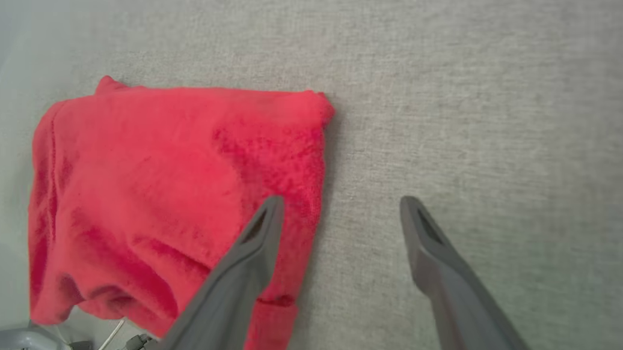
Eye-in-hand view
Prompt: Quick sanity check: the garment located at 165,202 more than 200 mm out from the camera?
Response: no

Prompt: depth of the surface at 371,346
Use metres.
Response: The surface at 371,346 sits about 0.126 m away.

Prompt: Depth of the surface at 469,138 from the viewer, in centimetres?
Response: Around 11.8 cm.

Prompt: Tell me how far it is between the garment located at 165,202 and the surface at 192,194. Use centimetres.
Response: Around 1.8 cm.

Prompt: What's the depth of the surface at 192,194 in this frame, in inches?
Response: That's 5.8 in.

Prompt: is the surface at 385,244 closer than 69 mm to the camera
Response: no

